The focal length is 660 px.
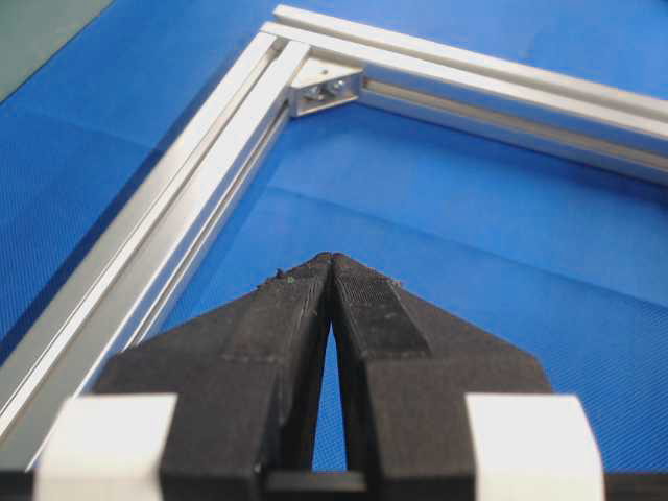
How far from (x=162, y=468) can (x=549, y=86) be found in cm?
32.2

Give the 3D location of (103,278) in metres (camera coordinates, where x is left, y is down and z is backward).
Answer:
(0.082, 0.012, -0.250)

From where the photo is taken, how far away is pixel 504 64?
34.4cm

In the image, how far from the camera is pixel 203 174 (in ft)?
0.943

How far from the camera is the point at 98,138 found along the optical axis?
0.329 m

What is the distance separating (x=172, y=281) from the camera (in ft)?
0.871

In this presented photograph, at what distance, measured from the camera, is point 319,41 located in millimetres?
351

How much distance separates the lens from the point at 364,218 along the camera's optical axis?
0.305 m

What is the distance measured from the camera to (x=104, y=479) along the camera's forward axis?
2.40 inches

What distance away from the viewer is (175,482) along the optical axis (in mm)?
61

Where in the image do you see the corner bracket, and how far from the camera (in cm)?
(325,88), 34.3 cm

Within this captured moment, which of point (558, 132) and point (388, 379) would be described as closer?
point (388, 379)

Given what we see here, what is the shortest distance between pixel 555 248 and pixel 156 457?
26.7 centimetres

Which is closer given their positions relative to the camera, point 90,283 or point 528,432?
point 528,432

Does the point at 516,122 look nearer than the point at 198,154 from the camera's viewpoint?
No

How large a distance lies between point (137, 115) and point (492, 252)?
190 mm

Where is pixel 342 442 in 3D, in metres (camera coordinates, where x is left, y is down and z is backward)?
(-0.007, 0.068, -0.231)

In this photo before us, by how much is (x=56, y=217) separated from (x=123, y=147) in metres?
0.052
